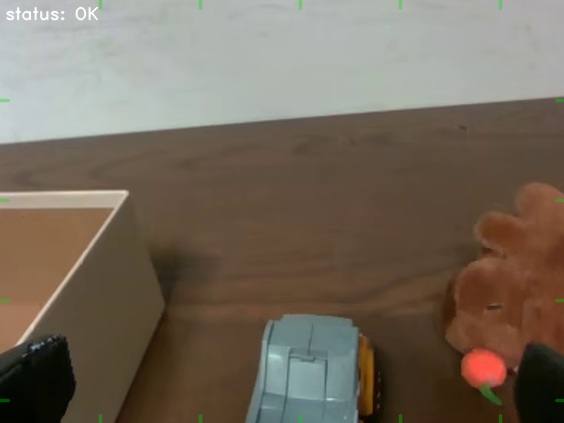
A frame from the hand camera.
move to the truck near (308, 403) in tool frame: 0.009 meters to the right / 0.090 meters down / 0.077 meters forward.
